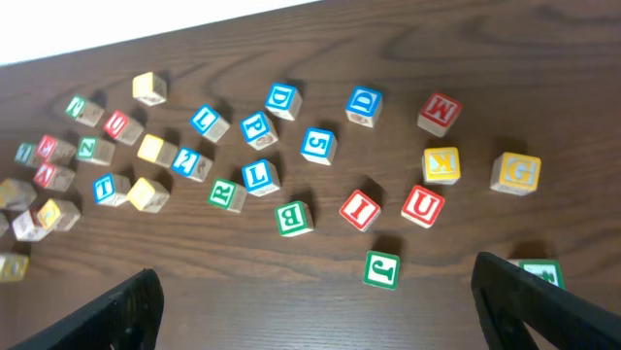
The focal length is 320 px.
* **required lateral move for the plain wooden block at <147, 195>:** left
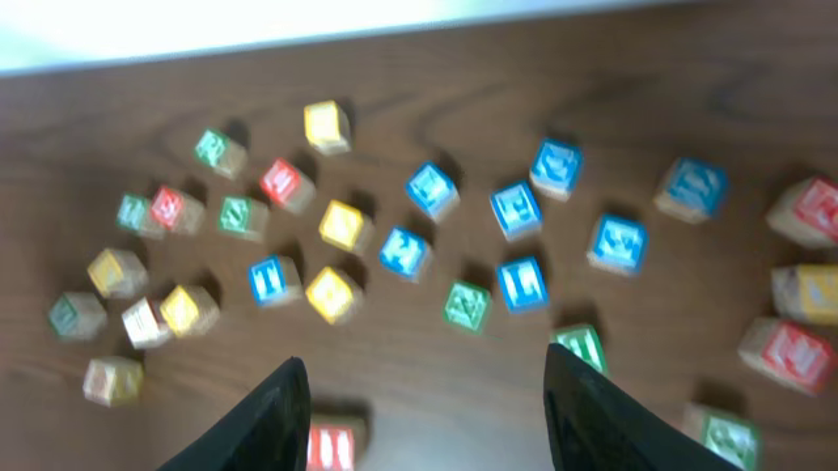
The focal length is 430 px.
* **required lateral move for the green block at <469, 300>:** right
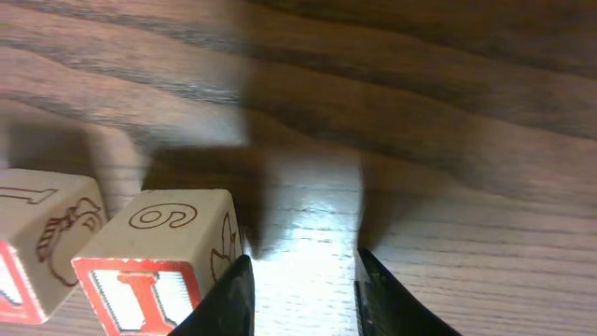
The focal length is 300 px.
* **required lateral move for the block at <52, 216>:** left
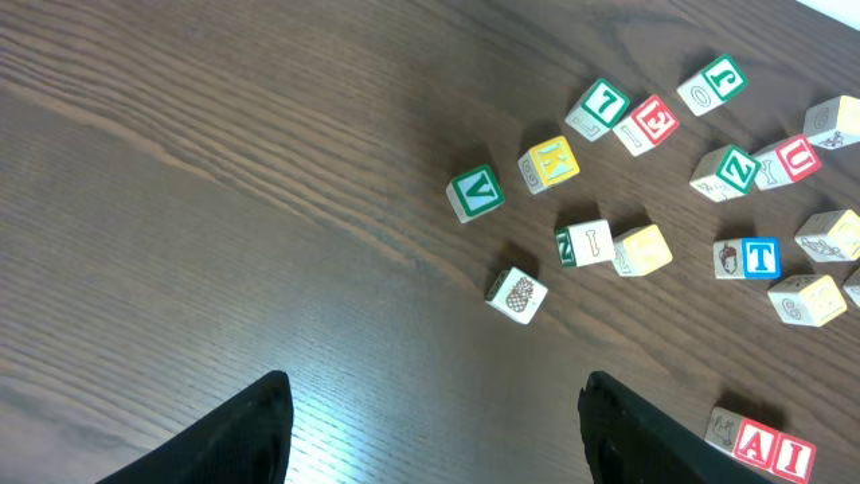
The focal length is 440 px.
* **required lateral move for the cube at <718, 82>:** right
